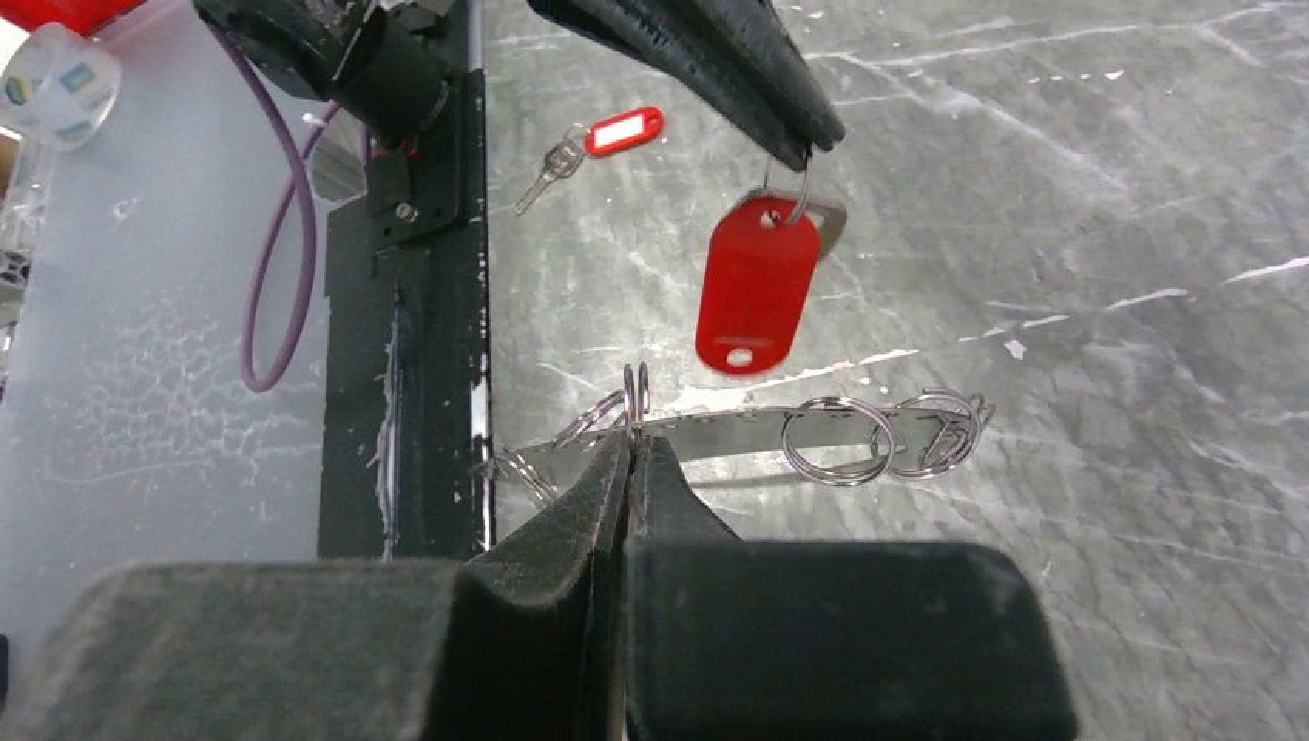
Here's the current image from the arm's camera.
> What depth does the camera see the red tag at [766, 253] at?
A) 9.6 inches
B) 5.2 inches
B)
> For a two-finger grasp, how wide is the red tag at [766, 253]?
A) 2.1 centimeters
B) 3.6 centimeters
A)
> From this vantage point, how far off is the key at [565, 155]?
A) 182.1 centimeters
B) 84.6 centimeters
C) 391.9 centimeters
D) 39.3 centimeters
D)
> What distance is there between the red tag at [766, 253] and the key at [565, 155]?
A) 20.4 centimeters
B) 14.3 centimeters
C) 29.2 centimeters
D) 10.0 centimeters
C)
